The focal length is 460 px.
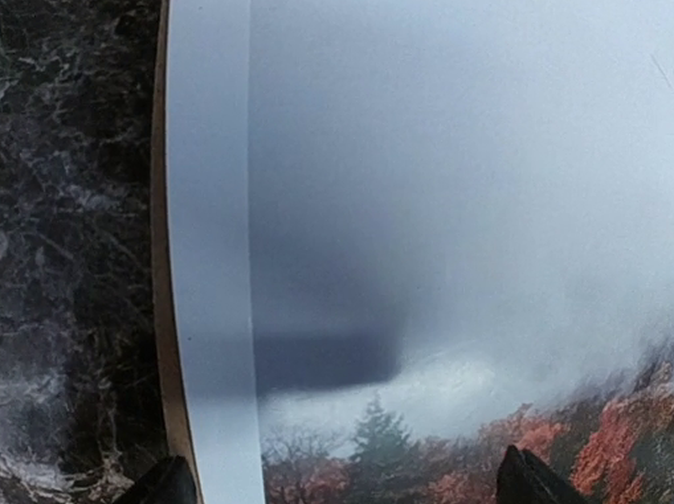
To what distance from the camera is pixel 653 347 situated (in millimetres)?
154

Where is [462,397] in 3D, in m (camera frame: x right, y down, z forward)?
(0.036, 0.042, 0.124)

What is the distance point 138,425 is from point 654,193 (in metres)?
0.178

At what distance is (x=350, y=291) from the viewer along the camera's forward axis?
10.5 centimetres

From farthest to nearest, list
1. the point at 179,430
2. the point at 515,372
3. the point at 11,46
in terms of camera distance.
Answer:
the point at 515,372
the point at 179,430
the point at 11,46

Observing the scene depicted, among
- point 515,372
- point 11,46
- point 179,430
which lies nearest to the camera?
point 11,46

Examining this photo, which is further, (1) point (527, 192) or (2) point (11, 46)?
(1) point (527, 192)

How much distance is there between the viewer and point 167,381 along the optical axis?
0.326 feet

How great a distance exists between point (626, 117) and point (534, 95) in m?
0.042

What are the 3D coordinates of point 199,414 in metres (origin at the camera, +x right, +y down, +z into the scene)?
(-0.032, 0.038, 0.099)

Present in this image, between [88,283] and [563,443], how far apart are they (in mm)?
165

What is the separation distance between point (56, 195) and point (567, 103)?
13.2 centimetres

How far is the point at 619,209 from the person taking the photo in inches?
5.06

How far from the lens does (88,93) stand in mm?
81

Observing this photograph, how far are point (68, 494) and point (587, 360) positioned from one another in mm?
169

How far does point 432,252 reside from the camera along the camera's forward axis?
0.109m

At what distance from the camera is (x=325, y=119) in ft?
0.308

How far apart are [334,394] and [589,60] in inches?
4.71

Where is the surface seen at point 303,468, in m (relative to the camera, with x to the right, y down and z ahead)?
(-0.009, 0.058, 0.112)

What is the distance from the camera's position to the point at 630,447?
168mm

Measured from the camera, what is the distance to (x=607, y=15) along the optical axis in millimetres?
110

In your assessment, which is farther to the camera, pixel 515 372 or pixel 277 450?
pixel 515 372

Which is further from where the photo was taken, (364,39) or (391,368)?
(391,368)
